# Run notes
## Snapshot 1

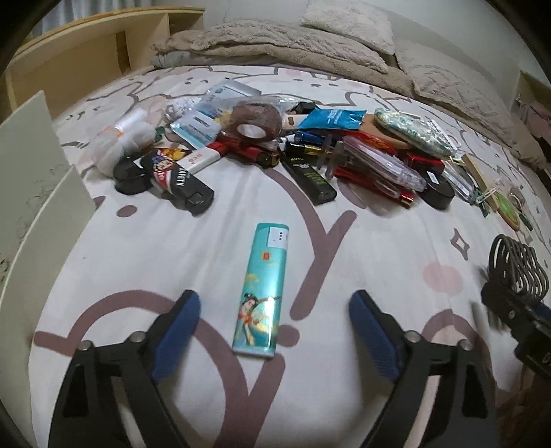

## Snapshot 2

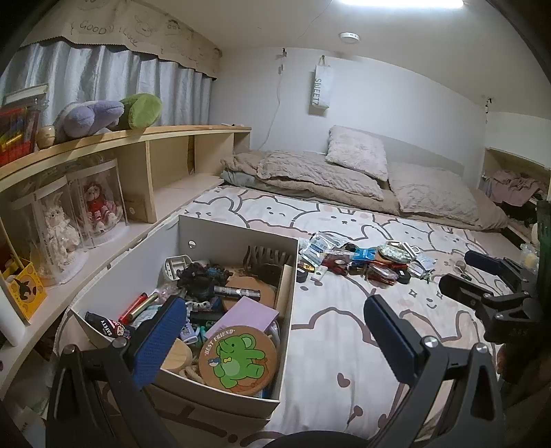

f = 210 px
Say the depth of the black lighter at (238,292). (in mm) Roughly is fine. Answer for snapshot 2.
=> 328 millimeters
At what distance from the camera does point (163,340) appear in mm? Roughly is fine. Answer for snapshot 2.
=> 80 millimeters
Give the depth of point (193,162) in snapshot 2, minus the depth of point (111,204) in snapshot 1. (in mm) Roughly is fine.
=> 1019 millimeters
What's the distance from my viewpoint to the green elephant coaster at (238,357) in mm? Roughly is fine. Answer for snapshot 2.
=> 220 millimeters
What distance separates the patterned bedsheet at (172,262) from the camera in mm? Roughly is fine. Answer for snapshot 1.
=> 120 millimeters
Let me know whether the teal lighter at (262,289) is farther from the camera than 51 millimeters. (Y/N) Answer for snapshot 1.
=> Y
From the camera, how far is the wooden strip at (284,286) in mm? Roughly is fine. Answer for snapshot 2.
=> 353 millimeters
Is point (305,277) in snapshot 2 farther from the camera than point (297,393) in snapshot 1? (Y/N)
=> Y
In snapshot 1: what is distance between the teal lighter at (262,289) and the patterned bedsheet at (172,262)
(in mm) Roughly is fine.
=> 60 millimeters
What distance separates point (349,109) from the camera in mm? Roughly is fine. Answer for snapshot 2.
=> 1169 millimeters
